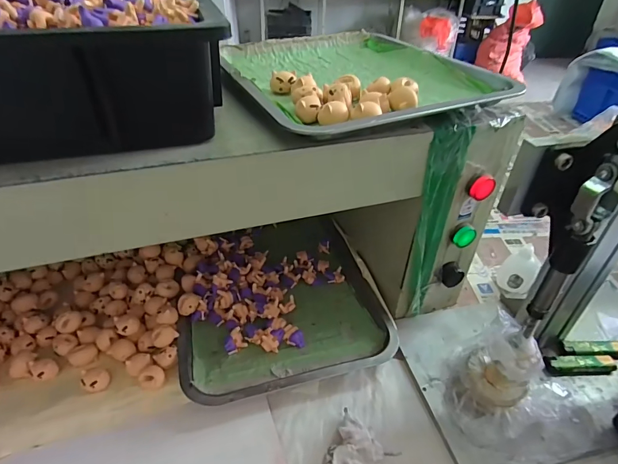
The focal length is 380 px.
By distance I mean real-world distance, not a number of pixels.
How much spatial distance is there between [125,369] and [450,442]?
368mm

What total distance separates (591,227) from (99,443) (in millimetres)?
487

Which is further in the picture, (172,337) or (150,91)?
(172,337)

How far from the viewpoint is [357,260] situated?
566mm

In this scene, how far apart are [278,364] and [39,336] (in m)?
0.29

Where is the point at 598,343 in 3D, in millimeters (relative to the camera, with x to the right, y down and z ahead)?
(355, 137, 471)

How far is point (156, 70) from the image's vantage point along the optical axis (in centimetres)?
27.9

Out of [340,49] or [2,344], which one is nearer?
[2,344]

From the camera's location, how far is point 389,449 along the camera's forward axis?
0.40 meters

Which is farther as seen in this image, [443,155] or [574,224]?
[443,155]

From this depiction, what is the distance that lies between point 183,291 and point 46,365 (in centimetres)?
16.9

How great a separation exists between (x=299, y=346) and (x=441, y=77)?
14.44 inches

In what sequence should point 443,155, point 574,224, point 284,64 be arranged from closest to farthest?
point 574,224 → point 443,155 → point 284,64

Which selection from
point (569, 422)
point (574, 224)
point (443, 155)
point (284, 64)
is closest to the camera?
point (574, 224)

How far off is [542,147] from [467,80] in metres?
0.19

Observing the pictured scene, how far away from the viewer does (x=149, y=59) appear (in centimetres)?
27.3

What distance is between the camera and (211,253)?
0.56 metres

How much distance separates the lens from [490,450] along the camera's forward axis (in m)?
0.39

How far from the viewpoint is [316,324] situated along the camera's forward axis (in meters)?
0.51

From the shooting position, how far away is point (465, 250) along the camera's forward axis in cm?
48.7

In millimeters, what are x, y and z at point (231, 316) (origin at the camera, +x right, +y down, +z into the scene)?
(-102, 111, 496)

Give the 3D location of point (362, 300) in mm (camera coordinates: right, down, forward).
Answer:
(74, 95, 533)

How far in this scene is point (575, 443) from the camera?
1.306 feet
